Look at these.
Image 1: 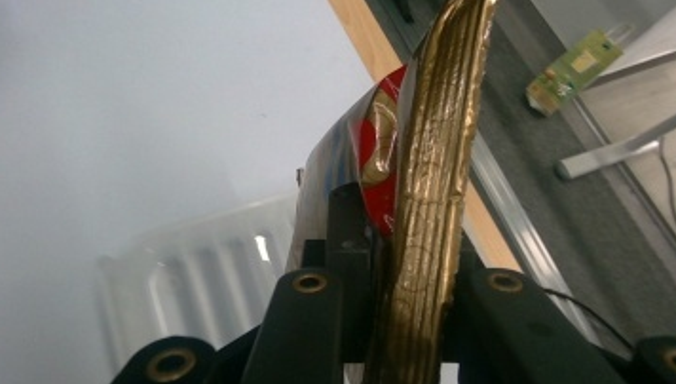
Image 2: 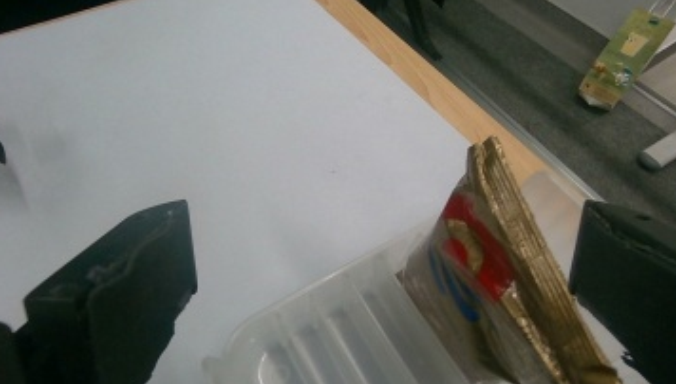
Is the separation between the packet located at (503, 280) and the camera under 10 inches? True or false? true
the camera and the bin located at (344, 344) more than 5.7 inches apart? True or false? true
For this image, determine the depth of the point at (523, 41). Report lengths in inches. 59.3
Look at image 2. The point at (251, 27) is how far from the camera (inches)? 19.0
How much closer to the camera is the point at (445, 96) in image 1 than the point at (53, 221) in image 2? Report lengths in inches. 10.5
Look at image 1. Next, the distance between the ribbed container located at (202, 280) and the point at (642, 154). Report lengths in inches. 66.1
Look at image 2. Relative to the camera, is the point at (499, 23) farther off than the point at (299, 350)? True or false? true
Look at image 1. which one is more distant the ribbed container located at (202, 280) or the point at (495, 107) point at (495, 107)
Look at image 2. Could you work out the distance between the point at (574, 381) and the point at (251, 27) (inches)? 18.6
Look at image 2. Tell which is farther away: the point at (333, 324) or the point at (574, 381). point at (333, 324)
